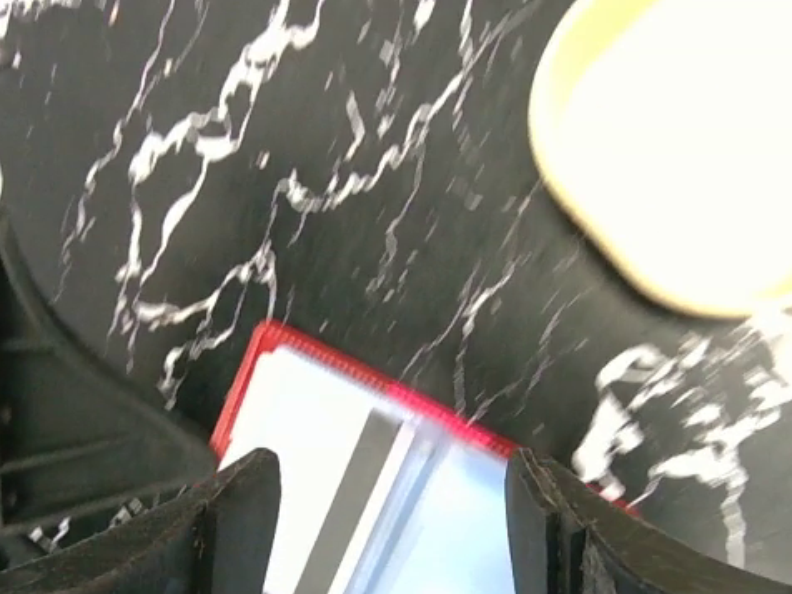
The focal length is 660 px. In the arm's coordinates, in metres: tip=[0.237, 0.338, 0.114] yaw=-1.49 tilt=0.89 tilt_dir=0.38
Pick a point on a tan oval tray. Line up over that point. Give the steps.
Tan oval tray: at (734, 135)
Spot straight below the gripper: (487, 423)
Gap right in the picture ≈ 0.080 m
Gap up in the picture ≈ 0.094 m
Picture right, in the arm's axes = (cos(yaw), sin(yaw)) = (cos(-1.49), sin(-1.49)) = (0.081, -0.997)
Picture up, in the arm's axes = (-sin(yaw), cos(yaw)) = (0.997, 0.081)
Move = gap right * picture right + gap up * picture up = 0.080 * (0.081, -0.997) + 0.094 * (0.997, 0.081) = (0.100, -0.072) m
Target = tip + move = (0.237, 0.338) + (0.100, -0.072) = (0.337, 0.266) m
Distance to move = sqrt(0.100^2 + (-0.072)^2) = 0.123 m
Lined up before moving (within 0.02 m)? 0.123 >= 0.02, so no
